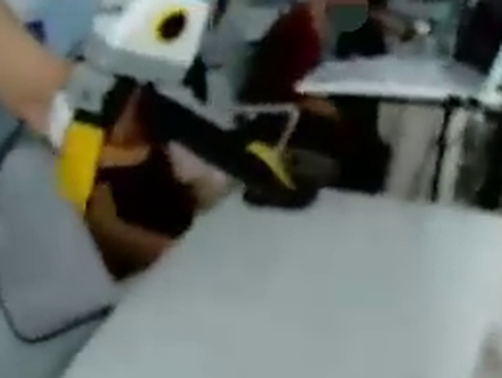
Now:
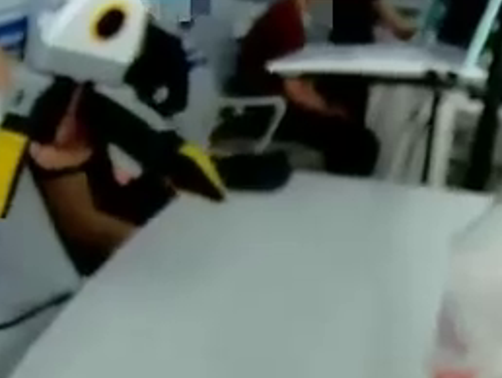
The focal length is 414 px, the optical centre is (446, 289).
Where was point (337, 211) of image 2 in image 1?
[365, 230]
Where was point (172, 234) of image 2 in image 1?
[212, 247]
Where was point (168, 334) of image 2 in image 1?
[216, 349]
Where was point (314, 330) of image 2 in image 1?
[354, 347]
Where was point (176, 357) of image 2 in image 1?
[226, 372]
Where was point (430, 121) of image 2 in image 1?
[442, 132]
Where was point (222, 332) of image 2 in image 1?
[268, 348]
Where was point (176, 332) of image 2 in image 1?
[223, 347]
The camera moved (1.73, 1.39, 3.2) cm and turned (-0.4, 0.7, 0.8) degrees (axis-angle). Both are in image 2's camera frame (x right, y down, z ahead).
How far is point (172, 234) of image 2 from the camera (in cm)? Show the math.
In image 1: (212, 247)
Lens distortion: too large to triangulate
Depth by eye ~ 32.9 cm
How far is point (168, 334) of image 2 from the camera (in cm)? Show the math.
In image 1: (216, 349)
Lens distortion: too large to triangulate
Depth by eye ~ 23.2 cm
